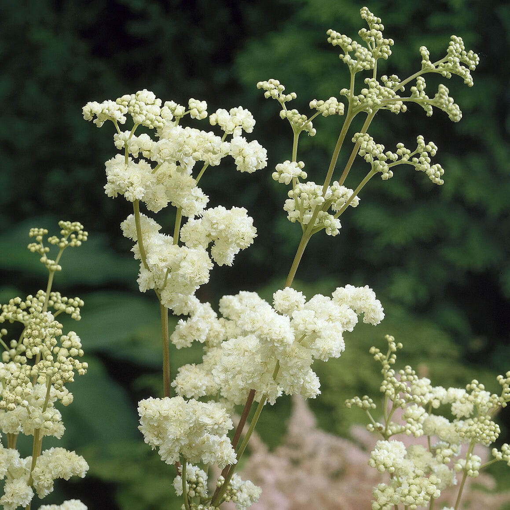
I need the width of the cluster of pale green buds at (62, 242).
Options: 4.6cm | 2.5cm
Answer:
2.5cm
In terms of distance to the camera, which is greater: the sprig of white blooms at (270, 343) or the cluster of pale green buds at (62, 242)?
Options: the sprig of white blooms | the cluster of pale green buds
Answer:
the cluster of pale green buds
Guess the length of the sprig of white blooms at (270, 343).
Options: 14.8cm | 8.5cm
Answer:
8.5cm
